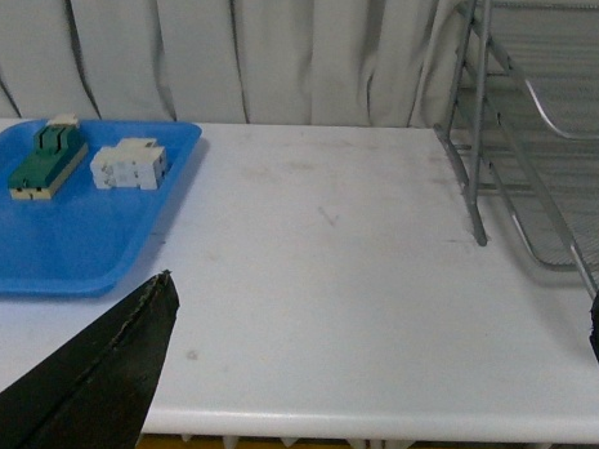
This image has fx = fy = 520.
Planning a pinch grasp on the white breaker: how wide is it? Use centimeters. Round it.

9 centimeters wide.

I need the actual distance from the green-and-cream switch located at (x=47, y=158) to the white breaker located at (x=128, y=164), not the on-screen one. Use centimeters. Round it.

I'd say 11 centimeters.

